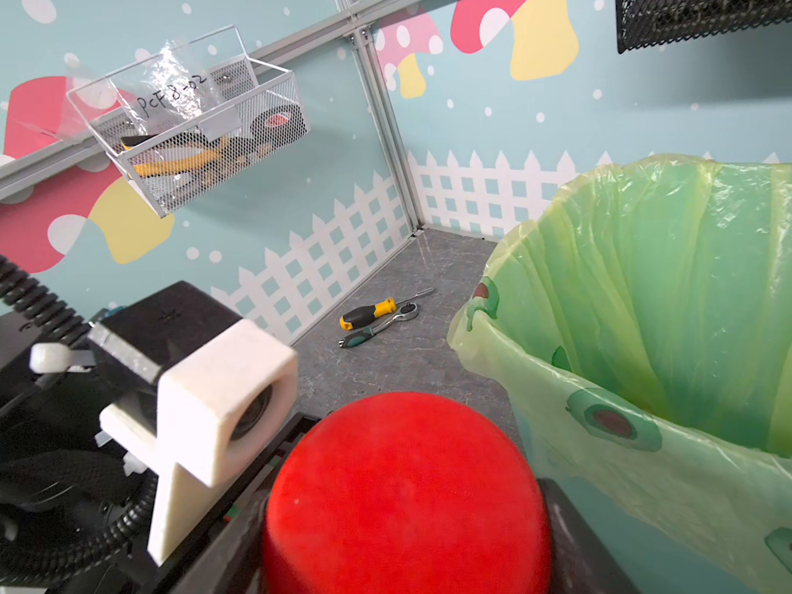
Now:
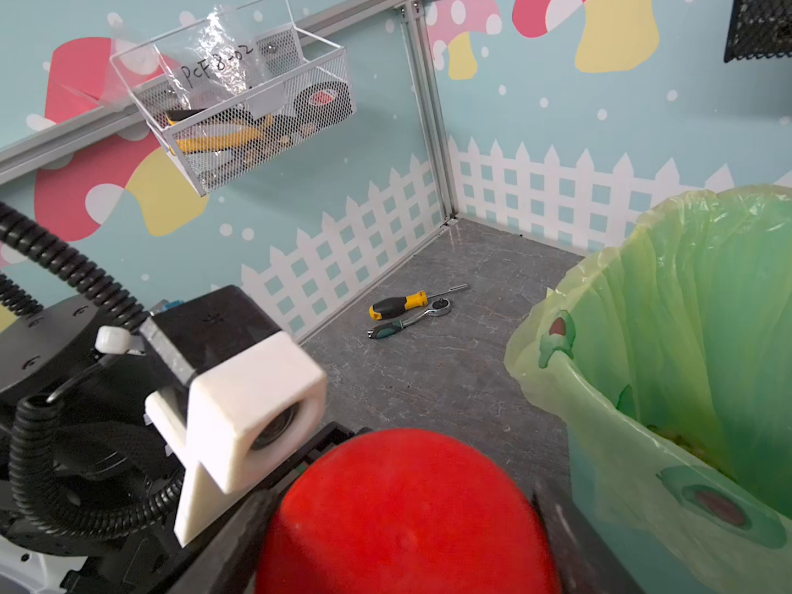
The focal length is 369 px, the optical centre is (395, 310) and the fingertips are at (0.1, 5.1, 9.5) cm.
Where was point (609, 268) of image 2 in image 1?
[529, 238]
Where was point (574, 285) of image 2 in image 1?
[498, 256]
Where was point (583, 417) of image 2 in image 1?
[508, 371]
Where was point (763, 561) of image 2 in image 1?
[656, 469]
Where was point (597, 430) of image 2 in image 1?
[519, 380]
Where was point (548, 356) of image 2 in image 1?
[471, 318]
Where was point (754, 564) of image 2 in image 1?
[652, 476]
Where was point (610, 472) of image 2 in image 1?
[539, 421]
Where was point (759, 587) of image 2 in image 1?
[662, 499]
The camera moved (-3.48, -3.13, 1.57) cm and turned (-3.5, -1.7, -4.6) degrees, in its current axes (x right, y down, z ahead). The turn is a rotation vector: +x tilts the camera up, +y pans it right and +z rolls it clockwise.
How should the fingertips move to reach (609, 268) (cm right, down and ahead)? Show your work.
Same point in image 1: (529, 238)
Lens distortion: small
Without the rotation = (529, 238) rotated by (3.5, 1.7, 4.6) degrees = (550, 225)
Shift in x = 550 - 609 = -59 px
Pixels from centre = 550 - 395 = 155 px
Depth = (focal length * move right - pixels from centre * move ahead) / shift = (369 * (-3.48) - 155 * 1.57) / (-59) = (-1284.12 - 243.35) / (-59) = -1527.47 / (-59) = 25.9 cm
Right of the camera ~ 15.1 cm
Down from the camera ~ -2.7 cm
Offset = (right, down, depth) - fingertips = (15.1, -2.7, 25.9) - (0.1, 5.1, 9.5) = (15.0, -7.8, 16.4) cm
Between the fingers? no
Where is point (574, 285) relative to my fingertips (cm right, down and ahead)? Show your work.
Same point in image 1: (498, 256)
Lens distortion: small
Without the rotation = (498, 256) rotated by (3.5, 1.7, 4.6) degrees = (516, 241)
Shift in x = 516 - 574 = -58 px
Pixels from centre = 516 - 395 = 121 px
Depth = (focal length * move right - pixels from centre * move ahead) / shift = (369 * (-3.48) - 121 * 1.57) / (-58) = (-1284.12 - 189.97) / (-58) = -1474.09 / (-58) = 25.4 cm
Right of the camera = (x - centre x) * depth / focal length = (574 - 395) * 25.4 / 369 = 12.3 cm
Down from the camera = (y - centre y) * depth / focal length = (285 - 310) * 25.4 / 369 = -1.7 cm
Offset = (right, down, depth) - fingertips = (12.3, -1.7, 25.4) - (0.1, 5.1, 9.5) = (12.2, -6.8, 15.9) cm
Between the fingers? no
